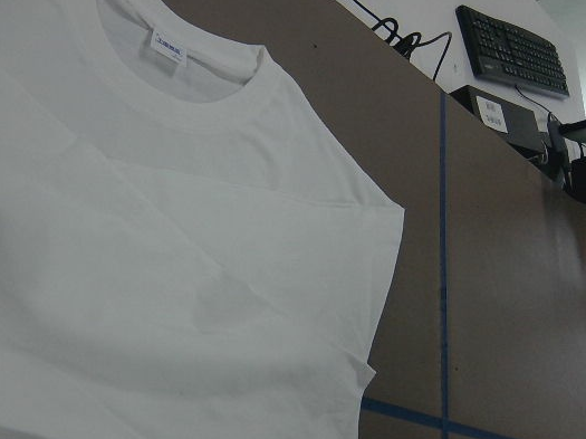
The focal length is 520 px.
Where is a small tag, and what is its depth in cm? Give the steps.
Location: (163, 44)
Edges: (152, 37), (185, 57)
Span in the image = √((185 − 152)² + (57 − 37)²) = 39 px
Physical span ≈ 2.9 cm
Distance from the camera = focal length × physical span / span in the image = 520 × 2.9 / 39 = 38.7 cm
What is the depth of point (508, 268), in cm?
64.6
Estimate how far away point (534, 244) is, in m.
0.708
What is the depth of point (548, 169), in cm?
95.7
